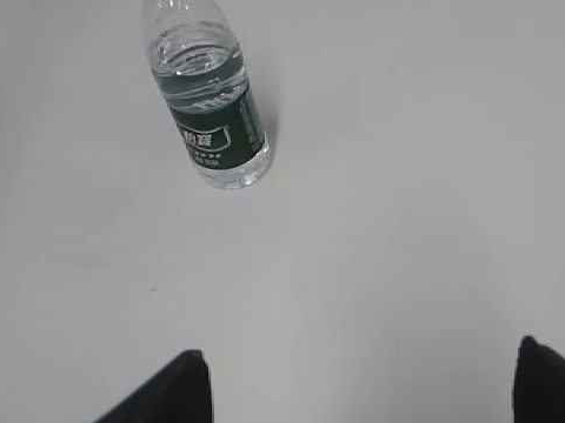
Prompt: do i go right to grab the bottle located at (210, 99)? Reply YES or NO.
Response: NO

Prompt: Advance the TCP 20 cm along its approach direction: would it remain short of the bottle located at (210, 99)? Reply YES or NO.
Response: YES

